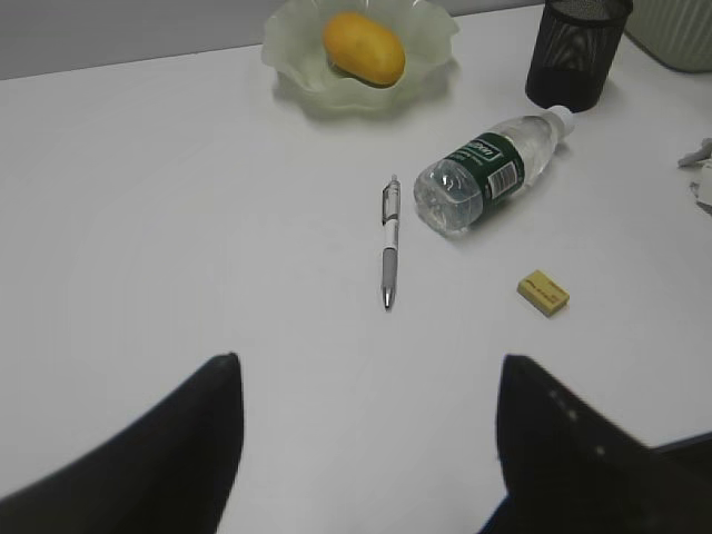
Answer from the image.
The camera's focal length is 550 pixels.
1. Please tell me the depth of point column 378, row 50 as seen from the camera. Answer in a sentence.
The camera depth at point column 378, row 50 is 58 centimetres.
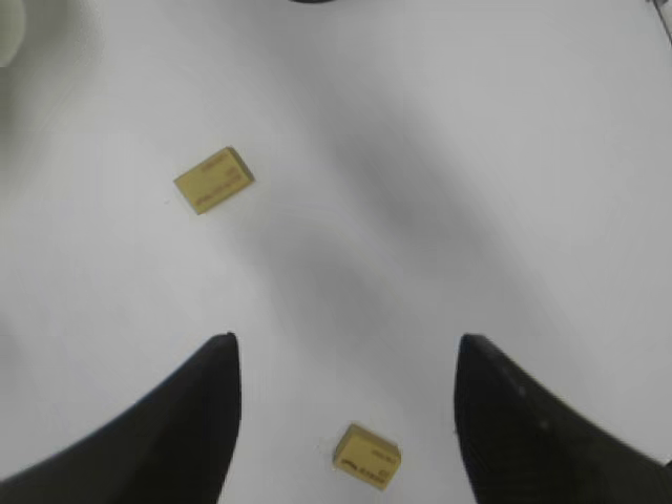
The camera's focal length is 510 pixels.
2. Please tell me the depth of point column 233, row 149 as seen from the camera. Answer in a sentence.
The camera depth at point column 233, row 149 is 27 centimetres.
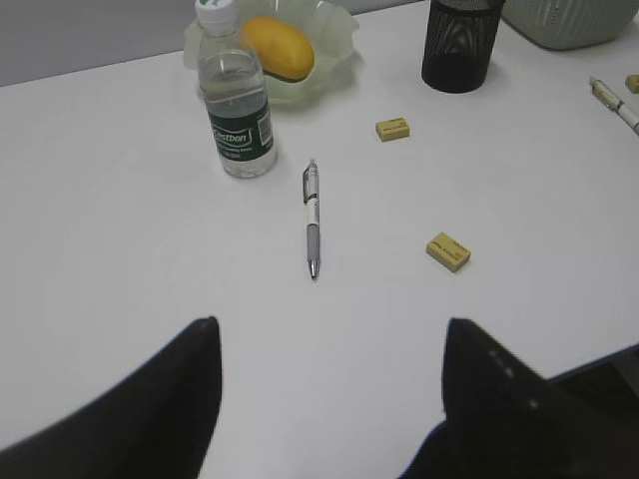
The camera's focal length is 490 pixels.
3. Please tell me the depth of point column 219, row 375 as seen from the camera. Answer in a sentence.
The camera depth at point column 219, row 375 is 12 centimetres.
